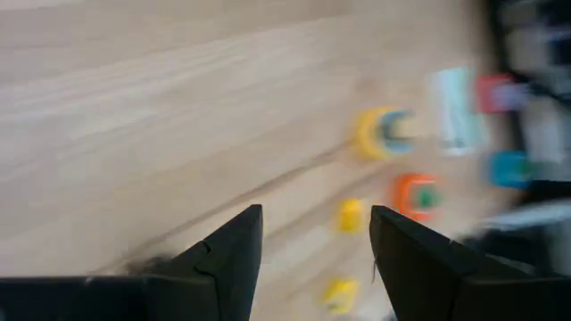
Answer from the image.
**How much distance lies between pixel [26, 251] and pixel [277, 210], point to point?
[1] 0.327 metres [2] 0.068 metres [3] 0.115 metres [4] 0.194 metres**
4

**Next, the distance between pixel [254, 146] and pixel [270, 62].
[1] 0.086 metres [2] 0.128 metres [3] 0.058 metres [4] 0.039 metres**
1

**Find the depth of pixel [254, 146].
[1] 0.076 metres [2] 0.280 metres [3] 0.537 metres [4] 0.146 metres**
2

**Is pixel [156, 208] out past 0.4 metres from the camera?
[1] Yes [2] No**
2

